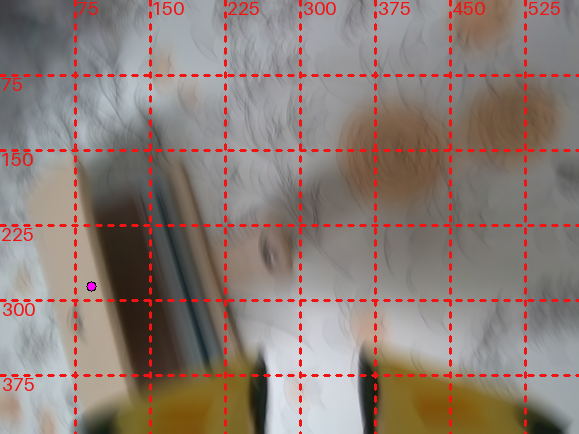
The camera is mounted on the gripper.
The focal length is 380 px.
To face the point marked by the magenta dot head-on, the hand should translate 2.7 inches to the left and 0.3 inches up.
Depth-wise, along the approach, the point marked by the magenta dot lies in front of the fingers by 1.1 inches.
